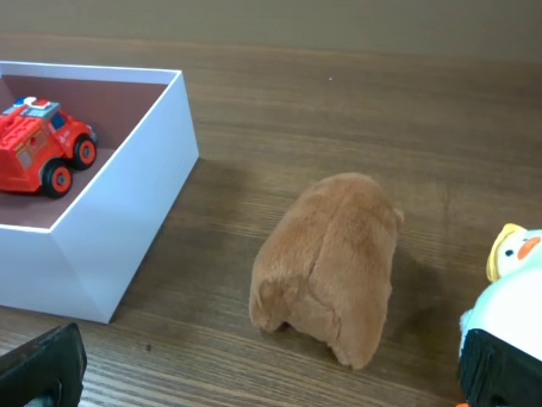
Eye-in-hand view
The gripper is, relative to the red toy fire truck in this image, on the right.
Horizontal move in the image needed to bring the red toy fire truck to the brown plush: right.
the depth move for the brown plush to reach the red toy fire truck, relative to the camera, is farther
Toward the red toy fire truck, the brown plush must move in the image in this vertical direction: up.
